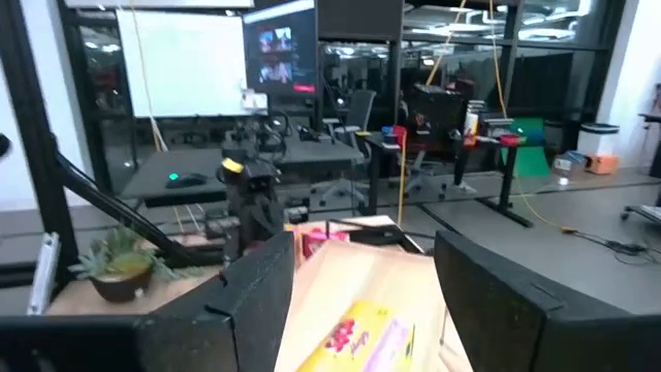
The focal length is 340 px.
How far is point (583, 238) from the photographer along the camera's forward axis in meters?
2.989

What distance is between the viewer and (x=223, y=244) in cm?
80.5

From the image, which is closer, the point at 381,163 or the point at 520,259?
the point at 520,259

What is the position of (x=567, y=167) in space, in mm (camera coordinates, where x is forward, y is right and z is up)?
(4554, 3158, 261)

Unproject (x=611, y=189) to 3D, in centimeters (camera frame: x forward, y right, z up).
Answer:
(423.7, 351.1, -3.4)

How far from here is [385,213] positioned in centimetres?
334.7

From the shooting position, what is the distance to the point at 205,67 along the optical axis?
3.257m

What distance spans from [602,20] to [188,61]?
5.040 metres

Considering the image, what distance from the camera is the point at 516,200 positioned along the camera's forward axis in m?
3.866

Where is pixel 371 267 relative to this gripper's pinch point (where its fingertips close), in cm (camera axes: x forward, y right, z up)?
(36.9, 3.8, -9.6)

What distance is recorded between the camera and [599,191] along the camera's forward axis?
4148mm

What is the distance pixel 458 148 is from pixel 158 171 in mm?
2230

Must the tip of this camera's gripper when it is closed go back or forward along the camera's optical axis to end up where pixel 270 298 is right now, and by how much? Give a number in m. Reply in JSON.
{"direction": "back", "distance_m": 0.032}

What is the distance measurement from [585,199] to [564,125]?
130.0 centimetres

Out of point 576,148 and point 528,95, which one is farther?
point 576,148

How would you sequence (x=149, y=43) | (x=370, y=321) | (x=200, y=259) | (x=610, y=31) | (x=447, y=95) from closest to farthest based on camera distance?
(x=370, y=321) → (x=200, y=259) → (x=447, y=95) → (x=149, y=43) → (x=610, y=31)

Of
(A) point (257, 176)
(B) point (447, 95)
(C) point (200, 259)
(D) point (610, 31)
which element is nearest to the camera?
(A) point (257, 176)

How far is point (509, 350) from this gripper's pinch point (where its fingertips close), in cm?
5.1

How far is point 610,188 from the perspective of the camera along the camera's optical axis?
14.052 feet

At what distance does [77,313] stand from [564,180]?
17.603 feet

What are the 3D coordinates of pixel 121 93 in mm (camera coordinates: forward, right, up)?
(3425, -2224, 963)

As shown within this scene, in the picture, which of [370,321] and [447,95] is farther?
[447,95]

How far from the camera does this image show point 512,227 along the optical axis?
3.195 m

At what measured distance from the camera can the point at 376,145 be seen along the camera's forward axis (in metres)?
2.876

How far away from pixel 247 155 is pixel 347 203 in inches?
117.35

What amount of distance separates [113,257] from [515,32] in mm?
4601

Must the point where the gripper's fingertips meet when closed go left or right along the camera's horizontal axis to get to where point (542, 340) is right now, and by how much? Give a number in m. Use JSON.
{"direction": "right", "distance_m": 0.025}
